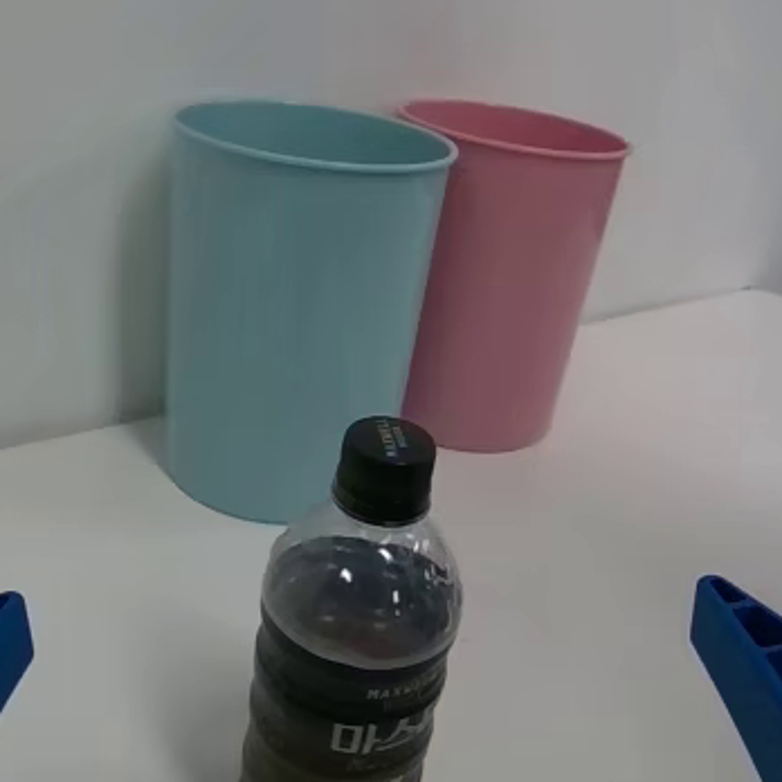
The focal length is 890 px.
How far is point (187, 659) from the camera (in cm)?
42.7
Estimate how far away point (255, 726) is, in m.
0.316
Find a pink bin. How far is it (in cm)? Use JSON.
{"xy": [520, 230], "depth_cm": 56.5}
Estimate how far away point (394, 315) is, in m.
0.502
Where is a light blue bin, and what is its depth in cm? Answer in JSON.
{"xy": [299, 275], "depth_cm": 46.2}
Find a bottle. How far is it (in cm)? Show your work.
Location: (360, 619)
Endpoints: (256, 643), (443, 666)
Size in pixels = √((443 − 256)² + (666 − 643)²) = 188 px
Real size ≈ 6.3 cm
Distance = focal length × real size / size in pixels = 890 × 6.3 / 188 = 29.8 cm
